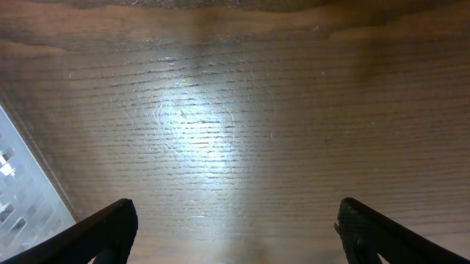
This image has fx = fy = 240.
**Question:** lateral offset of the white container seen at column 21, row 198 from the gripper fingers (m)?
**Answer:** 0.135 left

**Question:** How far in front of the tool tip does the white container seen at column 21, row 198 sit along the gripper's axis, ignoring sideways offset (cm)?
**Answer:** 4.6

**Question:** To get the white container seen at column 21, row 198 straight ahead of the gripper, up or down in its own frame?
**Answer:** down

